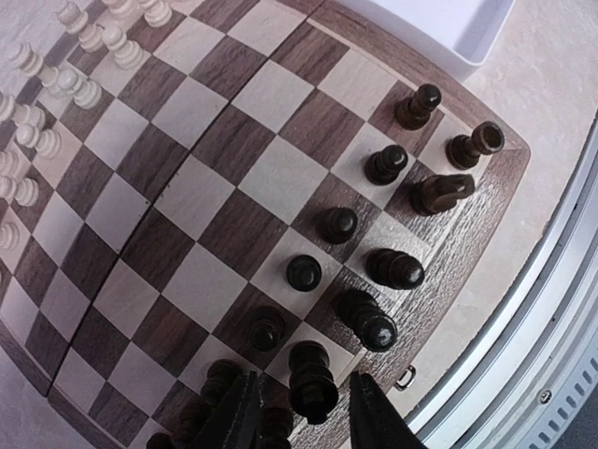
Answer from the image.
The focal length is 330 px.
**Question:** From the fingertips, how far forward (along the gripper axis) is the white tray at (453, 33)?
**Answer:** ~15.4 cm

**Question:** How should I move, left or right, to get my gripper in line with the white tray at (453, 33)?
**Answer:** Right

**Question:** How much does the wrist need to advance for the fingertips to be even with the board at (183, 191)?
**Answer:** ~7.6 cm

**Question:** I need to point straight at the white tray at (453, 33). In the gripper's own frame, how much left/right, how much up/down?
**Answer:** Right: 10.2 cm, up: 12.4 cm

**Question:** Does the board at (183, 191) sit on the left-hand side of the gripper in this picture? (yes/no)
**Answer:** Yes

